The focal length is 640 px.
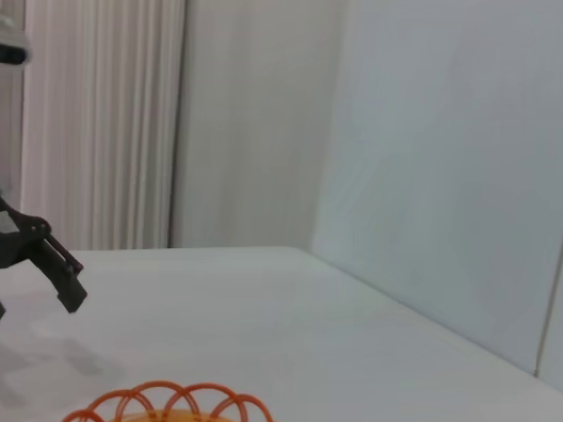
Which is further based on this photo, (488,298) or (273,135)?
(273,135)

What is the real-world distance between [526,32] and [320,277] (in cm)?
36.5

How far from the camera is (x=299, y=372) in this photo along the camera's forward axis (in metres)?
0.528

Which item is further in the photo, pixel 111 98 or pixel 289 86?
pixel 111 98

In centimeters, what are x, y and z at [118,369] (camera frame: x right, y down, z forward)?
(-12.6, 12.3, 50.0)

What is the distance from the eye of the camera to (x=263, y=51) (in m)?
1.122

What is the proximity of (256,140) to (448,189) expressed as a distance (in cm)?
50.8

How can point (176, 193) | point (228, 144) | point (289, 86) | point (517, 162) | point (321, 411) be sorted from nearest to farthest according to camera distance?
1. point (321, 411)
2. point (517, 162)
3. point (289, 86)
4. point (228, 144)
5. point (176, 193)

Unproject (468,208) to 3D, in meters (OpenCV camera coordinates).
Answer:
(0.191, -0.003, 0.666)

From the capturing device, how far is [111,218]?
1.566 metres

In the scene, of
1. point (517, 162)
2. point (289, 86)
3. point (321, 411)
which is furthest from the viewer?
point (289, 86)

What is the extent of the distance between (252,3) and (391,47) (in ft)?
1.516

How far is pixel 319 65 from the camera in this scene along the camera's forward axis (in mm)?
946

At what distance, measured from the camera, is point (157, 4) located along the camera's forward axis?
1468mm

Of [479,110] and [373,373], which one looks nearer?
[373,373]

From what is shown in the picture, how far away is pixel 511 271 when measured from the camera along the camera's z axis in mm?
616

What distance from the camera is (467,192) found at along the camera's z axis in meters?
0.668

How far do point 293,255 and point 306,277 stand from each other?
10.5 cm

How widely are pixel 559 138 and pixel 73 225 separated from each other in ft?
4.069

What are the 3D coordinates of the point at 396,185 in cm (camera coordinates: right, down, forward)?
(13.6, -3.0, 77.1)

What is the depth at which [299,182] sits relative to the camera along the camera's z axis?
0.989 metres

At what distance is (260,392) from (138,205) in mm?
1141

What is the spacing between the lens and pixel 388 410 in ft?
1.575
